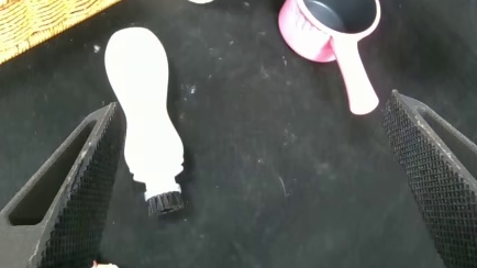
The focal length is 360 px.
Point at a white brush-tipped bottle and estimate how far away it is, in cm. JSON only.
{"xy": [135, 53], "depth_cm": 28.1}
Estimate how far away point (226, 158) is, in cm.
30.0
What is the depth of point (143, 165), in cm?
26.0
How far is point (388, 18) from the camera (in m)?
0.416
